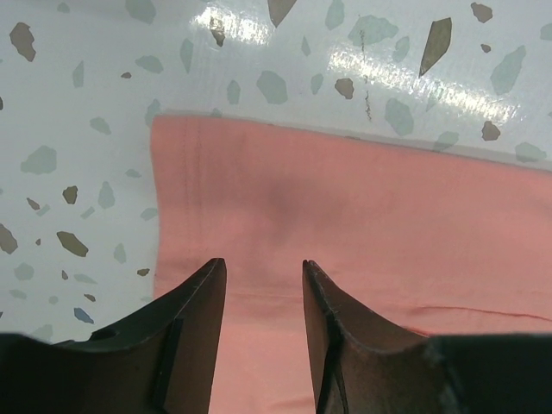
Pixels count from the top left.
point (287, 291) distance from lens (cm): 21.4
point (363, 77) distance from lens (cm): 16.5
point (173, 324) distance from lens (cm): 7.8
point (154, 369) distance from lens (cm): 6.3
